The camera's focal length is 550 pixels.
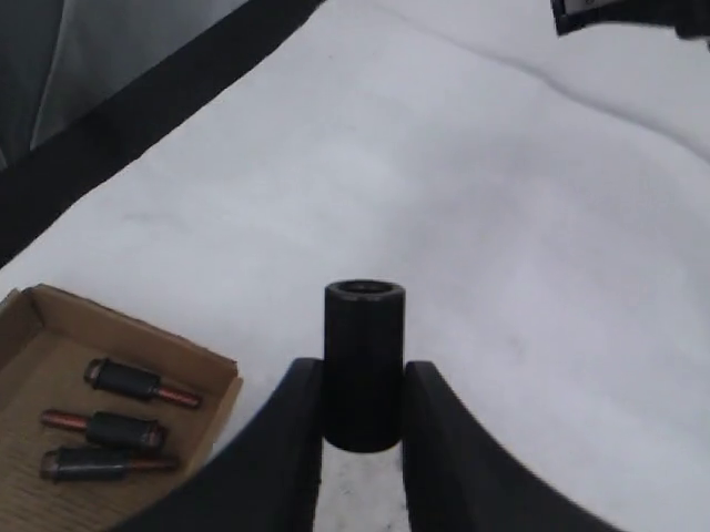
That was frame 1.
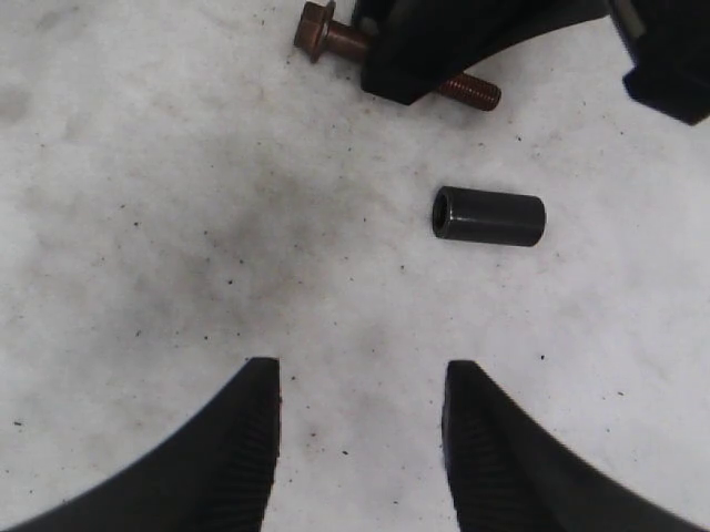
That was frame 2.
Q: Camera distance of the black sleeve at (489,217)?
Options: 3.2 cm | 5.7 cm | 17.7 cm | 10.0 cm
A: 17.7 cm
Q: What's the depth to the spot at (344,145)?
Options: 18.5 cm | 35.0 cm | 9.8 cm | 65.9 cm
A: 18.5 cm
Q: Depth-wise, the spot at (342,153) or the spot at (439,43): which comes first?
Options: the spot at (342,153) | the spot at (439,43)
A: the spot at (439,43)
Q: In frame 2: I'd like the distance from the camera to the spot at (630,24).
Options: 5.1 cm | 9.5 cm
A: 9.5 cm
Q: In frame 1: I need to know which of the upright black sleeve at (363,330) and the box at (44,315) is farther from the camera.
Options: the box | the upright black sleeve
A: the box
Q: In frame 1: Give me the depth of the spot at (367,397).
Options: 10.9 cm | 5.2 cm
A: 10.9 cm
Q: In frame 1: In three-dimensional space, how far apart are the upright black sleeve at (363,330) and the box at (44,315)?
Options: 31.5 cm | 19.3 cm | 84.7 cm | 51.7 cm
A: 31.5 cm
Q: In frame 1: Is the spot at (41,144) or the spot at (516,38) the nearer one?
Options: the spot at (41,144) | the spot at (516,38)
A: the spot at (41,144)
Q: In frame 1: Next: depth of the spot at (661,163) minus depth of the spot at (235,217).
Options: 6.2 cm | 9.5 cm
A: 9.5 cm
